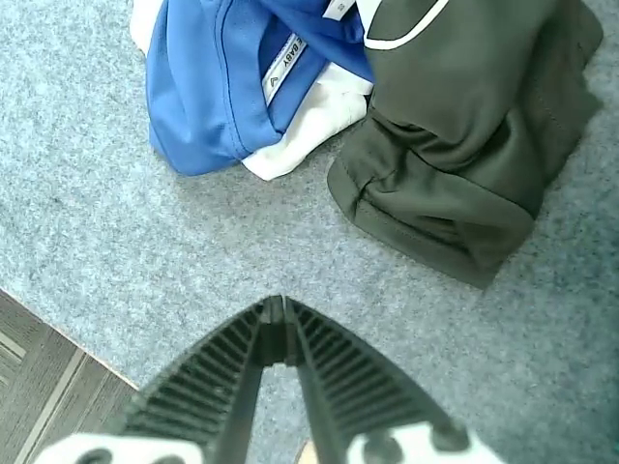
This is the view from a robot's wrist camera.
Input: Is distance camera to the dark shirt at (464,127) smaller than 110 mm?
Output: no
Input: From this vantage point, how far off is the spot at pixel (385,409) in mm? Tell me briefly.
Output: 83 mm from the camera.
Input: Depth of the spot at pixel (73,312) from the viewer in mm? Tell me briefly.
Output: Estimated at 295 mm.
Input: Give me the range from the camera to the spot at pixel (546,142). (Unit: mm) Tell me briefly.
Output: Approximately 221 mm.
